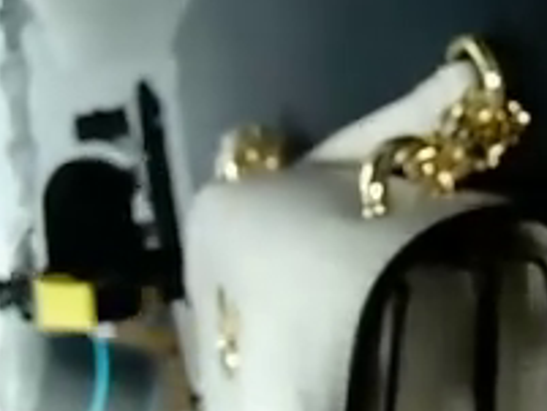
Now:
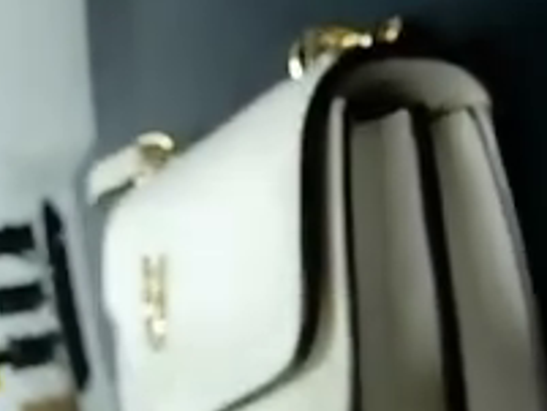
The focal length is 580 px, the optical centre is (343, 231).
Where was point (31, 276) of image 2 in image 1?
[124, 162]
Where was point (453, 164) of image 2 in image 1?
moved
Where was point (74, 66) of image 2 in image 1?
out of view
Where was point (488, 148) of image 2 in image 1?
moved
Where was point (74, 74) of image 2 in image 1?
out of view
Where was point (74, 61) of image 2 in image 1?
out of view
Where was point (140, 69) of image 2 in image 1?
out of view
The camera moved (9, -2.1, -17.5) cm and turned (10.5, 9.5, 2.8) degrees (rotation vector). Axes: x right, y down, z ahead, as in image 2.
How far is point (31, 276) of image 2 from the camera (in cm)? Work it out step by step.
Same point in image 1: (124, 162)
Lens distortion: too large to triangulate
Depth by eye ≈ 204.7 cm
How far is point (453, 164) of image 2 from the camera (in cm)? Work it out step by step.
Same point in image 1: it moved, so can't triangulate
Depth by eye ≈ 12.7 cm
